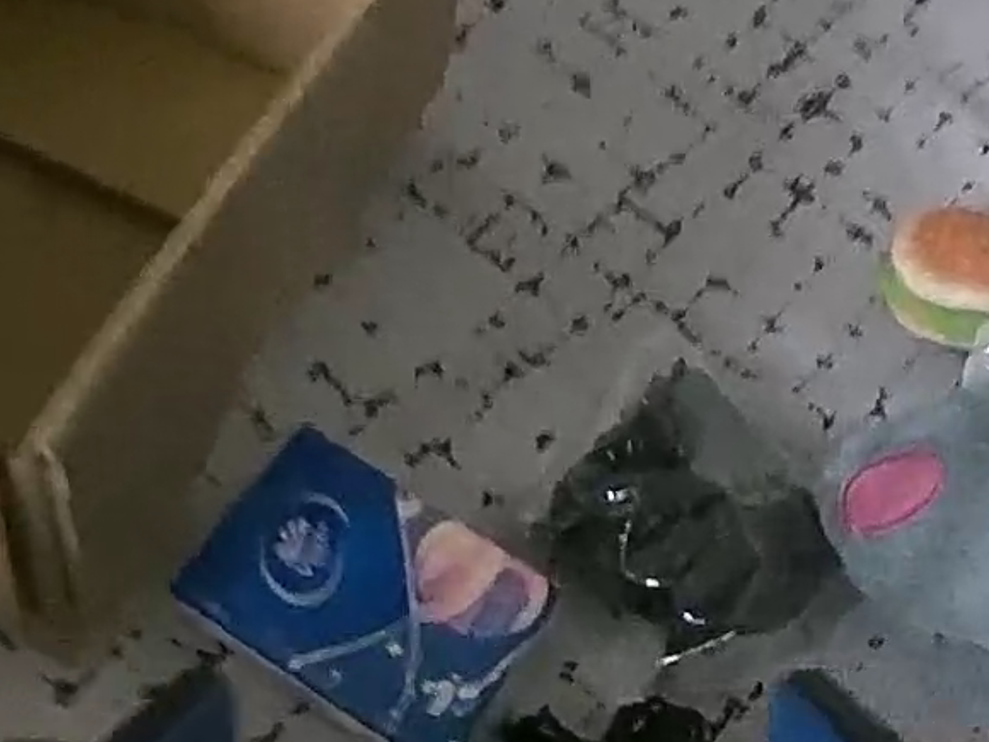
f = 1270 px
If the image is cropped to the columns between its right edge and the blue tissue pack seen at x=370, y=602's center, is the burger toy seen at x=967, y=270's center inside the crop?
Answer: Yes.
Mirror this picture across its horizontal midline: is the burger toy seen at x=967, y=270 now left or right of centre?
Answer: Right.
